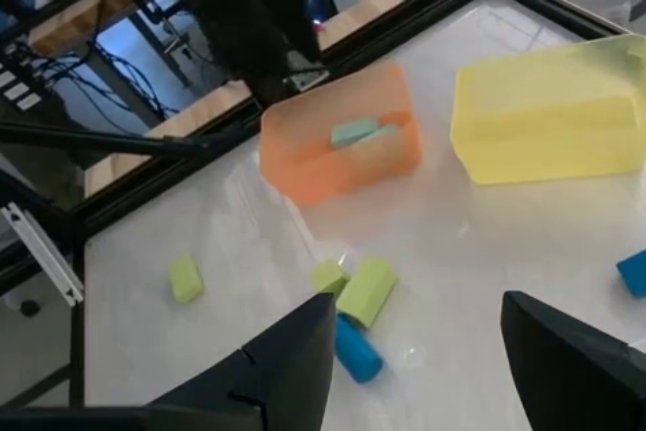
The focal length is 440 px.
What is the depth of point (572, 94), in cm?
47.6
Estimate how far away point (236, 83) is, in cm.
74.9
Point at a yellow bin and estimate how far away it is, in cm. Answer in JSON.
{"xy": [560, 109], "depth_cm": 48.1}
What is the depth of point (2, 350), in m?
1.83
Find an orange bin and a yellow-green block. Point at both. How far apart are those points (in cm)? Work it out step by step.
Orange bin: at (313, 171), depth: about 49.6 cm
Yellow-green block: at (373, 279), depth: about 41.7 cm
Gap across the image: about 13.4 cm
Depth gap = 49.6 - 41.7 = 7.9 cm
Distance = sqrt(gap across the image^2 + depth gap^2) = sqrt(13.4^2 + 7.9^2) = 15.6 cm
